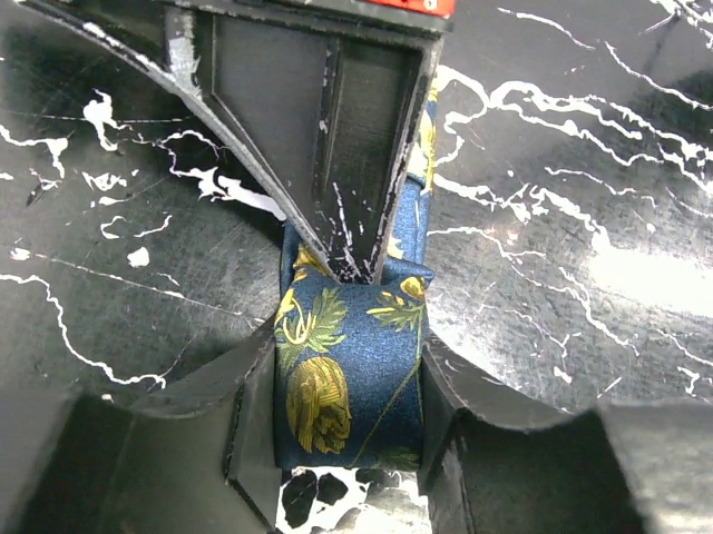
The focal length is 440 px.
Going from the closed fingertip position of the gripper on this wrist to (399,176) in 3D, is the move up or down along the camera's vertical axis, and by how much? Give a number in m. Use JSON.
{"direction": "up", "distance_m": 0.045}

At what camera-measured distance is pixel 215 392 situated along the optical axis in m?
0.08

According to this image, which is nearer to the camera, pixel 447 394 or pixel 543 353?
pixel 447 394

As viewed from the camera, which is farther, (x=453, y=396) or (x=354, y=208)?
(x=354, y=208)

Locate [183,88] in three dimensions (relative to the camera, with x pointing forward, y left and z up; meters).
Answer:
(0.107, 0.043, 0.045)

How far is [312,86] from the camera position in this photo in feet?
0.37

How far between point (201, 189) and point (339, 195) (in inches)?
2.37

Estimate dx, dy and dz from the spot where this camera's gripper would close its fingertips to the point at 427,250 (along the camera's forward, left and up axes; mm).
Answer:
(24, -29, 27)

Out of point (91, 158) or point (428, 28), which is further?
point (91, 158)

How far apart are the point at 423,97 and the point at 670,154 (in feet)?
0.60

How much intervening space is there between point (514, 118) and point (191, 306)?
161 millimetres

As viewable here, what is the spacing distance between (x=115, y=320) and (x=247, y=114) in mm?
81

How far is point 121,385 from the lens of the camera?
0.14 m

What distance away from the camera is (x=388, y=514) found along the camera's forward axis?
0.15 meters

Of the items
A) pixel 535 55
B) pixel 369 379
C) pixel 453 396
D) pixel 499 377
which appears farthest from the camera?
pixel 535 55

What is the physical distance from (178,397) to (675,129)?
261 mm

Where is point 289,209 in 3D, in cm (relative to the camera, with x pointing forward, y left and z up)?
(13.1, 2.1, 1.8)

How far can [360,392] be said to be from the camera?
11.2cm

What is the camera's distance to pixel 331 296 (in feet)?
0.41

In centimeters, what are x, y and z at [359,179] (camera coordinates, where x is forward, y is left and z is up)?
(12.4, 0.0, 2.6)

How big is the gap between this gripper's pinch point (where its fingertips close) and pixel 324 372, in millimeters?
37

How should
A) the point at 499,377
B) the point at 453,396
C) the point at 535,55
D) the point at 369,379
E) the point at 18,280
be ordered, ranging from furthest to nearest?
1. the point at 535,55
2. the point at 499,377
3. the point at 18,280
4. the point at 369,379
5. the point at 453,396

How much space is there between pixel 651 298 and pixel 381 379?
0.496ft

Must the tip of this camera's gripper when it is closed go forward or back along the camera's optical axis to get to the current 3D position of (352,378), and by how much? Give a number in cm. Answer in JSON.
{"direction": "back", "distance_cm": 3.7}

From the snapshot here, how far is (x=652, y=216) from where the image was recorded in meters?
0.20

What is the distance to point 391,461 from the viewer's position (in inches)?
4.56

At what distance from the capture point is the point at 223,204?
0.519ft
